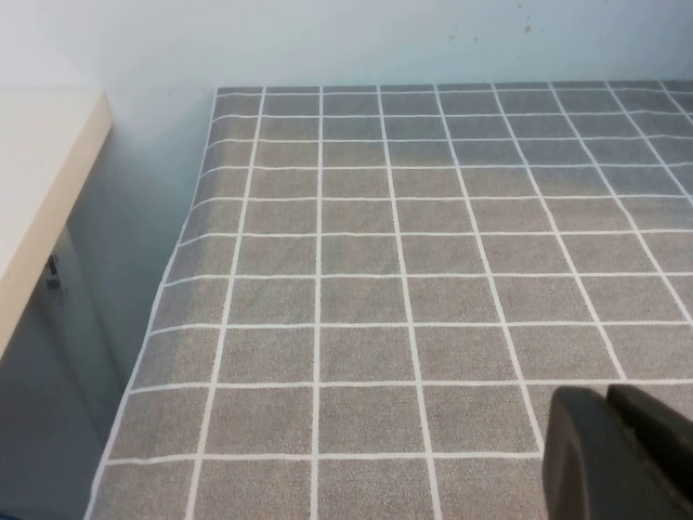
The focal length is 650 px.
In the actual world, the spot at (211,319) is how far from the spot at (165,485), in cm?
Around 9.7 centimeters, point to point.
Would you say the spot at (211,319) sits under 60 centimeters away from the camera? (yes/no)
yes
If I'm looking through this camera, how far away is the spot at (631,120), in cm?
Maybe 51.8 centimeters.
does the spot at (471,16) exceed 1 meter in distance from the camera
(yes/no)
no
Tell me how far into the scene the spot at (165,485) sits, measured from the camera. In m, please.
The camera is 0.265 meters from the spot at (165,485).
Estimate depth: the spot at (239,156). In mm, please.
Around 472 millimeters.
